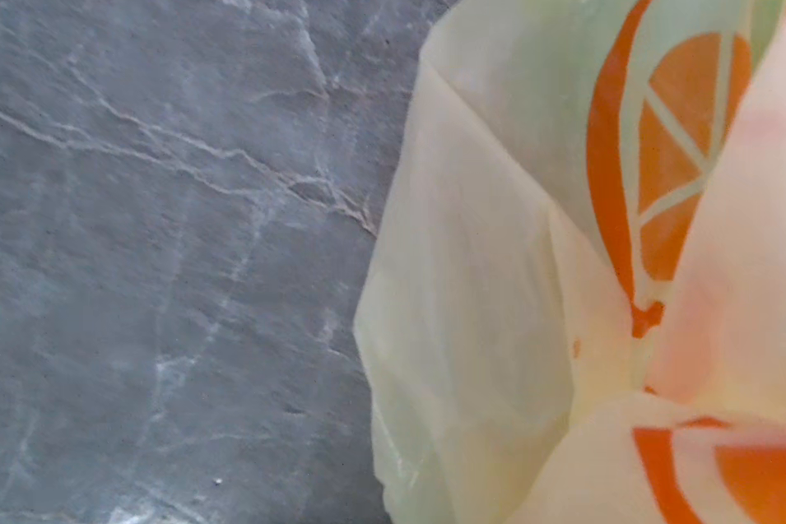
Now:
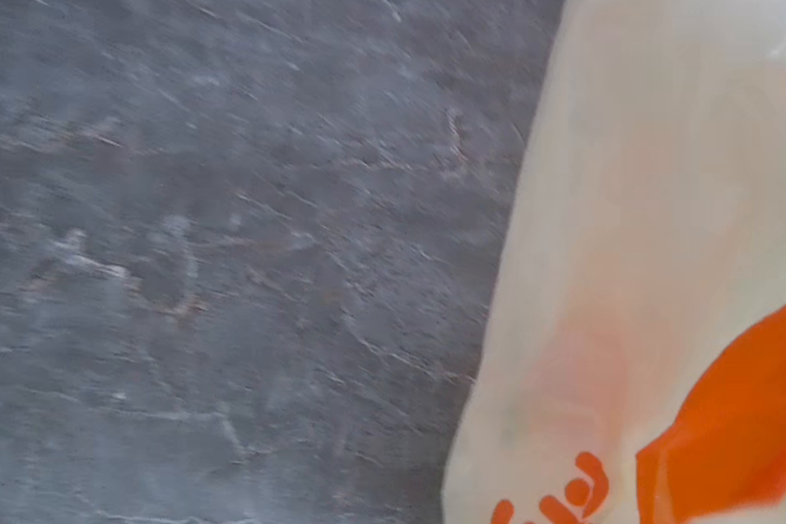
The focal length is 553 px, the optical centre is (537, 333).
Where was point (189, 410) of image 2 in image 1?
[253, 0]
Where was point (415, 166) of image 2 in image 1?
out of view
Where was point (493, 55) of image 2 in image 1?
out of view
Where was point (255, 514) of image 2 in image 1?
[330, 173]
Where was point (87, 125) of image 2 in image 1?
out of view
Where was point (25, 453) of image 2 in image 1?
out of view
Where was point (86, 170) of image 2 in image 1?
out of view
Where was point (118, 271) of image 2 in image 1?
out of view
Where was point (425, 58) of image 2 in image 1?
out of view
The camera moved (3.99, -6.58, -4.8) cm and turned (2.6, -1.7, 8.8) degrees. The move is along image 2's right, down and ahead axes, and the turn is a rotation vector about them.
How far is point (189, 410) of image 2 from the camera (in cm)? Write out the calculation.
Match in image 1: (253, 0)
Lens distortion: small, but non-square pixels can throw off triangulation
Depth ≈ 15.6 cm
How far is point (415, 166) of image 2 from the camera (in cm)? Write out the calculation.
Match in image 1: out of view, so can't triangulate
Depth ≈ 18.2 cm
